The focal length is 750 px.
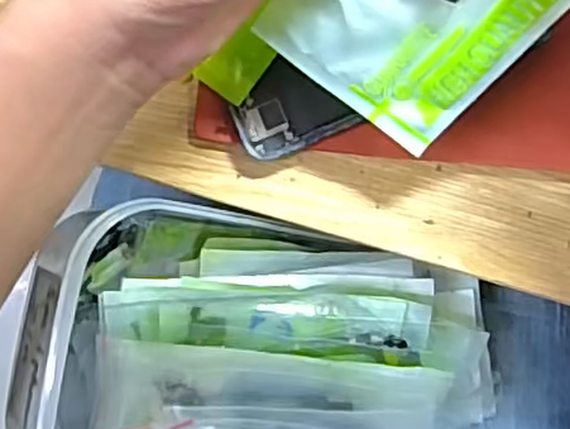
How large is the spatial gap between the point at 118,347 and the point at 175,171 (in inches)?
3.37

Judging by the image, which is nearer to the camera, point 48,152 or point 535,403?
point 48,152

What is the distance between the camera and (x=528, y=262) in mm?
332

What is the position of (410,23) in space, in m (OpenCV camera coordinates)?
(0.046, -0.070, 0.269)

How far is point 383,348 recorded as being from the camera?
0.360 metres

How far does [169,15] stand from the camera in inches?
8.65

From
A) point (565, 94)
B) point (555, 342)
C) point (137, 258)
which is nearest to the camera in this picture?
point (565, 94)

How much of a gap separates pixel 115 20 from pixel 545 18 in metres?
0.145

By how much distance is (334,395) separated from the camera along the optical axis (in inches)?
14.74

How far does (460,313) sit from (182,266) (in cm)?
14.8

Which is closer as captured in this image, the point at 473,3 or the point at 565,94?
the point at 473,3

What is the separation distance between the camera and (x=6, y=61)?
22.4 centimetres

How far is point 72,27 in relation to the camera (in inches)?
8.53

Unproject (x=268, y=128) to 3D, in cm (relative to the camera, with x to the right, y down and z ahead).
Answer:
(-0.7, -3.8, 33.3)

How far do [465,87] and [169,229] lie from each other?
0.621ft

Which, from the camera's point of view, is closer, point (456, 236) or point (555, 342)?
point (456, 236)

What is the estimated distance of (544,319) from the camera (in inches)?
16.87

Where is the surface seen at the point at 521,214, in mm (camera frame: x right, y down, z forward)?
(106, 0, 333)

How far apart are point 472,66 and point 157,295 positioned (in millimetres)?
185

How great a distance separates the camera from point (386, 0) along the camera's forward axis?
26.6cm

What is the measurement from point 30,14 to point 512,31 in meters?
0.159

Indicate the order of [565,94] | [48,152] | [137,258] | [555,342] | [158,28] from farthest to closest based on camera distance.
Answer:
[555,342]
[137,258]
[565,94]
[48,152]
[158,28]

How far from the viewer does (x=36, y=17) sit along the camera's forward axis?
21.8 cm
